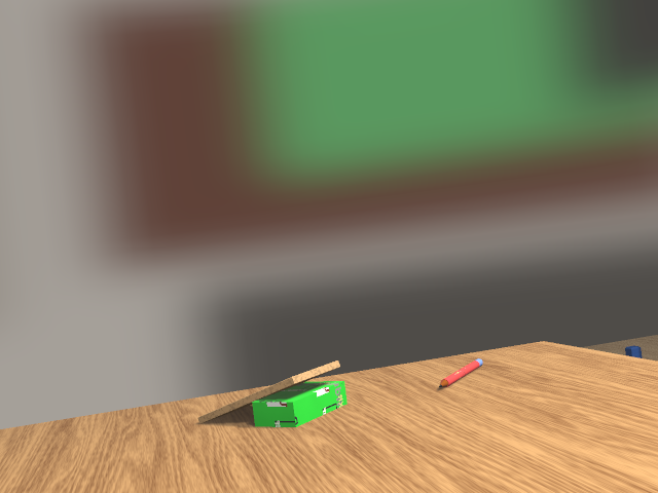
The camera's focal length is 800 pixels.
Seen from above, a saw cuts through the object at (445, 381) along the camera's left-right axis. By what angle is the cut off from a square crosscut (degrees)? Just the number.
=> 28
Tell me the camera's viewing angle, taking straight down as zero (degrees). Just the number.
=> 90
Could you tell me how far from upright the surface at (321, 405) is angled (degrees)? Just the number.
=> 0
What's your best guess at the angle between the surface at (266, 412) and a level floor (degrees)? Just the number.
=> 90
